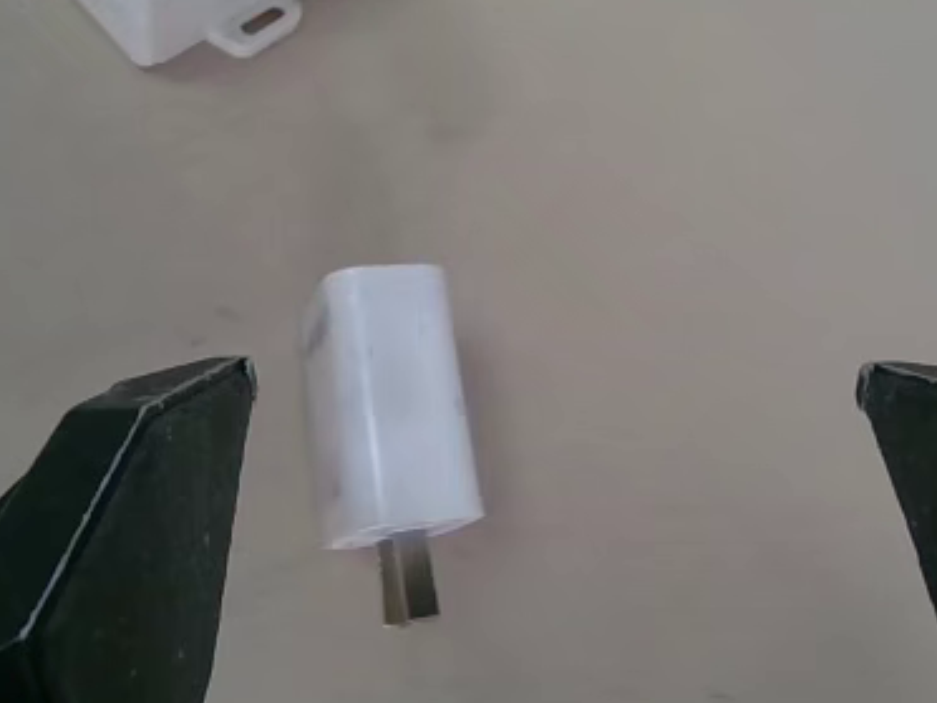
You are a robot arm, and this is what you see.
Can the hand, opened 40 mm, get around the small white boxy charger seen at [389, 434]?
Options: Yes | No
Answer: Yes
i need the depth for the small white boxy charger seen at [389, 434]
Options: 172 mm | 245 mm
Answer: 172 mm
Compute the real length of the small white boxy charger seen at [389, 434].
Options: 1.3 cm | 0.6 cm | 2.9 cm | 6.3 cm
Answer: 6.3 cm
